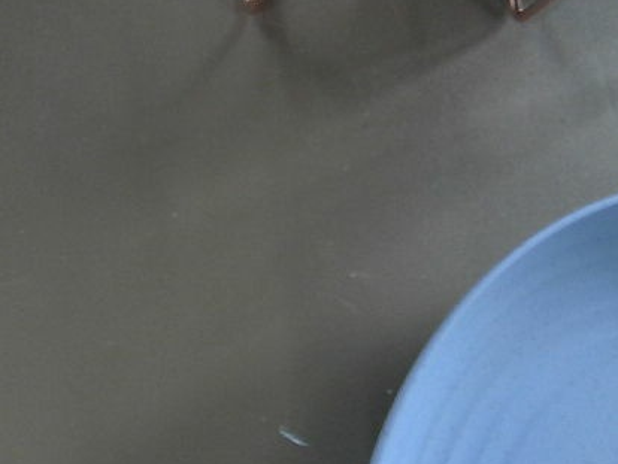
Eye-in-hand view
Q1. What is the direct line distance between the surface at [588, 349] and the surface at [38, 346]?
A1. 15.5 cm

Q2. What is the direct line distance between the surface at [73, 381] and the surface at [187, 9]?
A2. 11.3 cm

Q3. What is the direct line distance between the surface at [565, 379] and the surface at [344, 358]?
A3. 6.3 cm

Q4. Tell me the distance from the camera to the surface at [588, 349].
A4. 20.0 cm

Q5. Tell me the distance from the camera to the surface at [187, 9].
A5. 21.1 cm

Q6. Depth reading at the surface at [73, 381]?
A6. 18.6 cm

